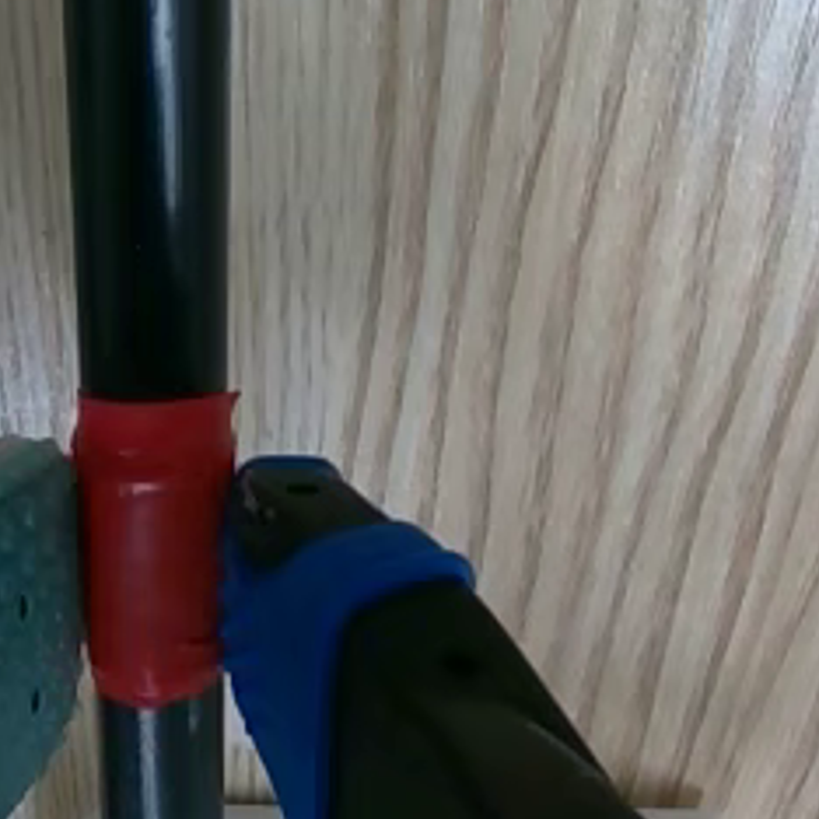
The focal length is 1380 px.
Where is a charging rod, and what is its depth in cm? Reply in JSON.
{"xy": [145, 54], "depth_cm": 9.5}
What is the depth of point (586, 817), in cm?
7.3
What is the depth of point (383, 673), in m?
0.09
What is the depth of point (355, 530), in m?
0.10
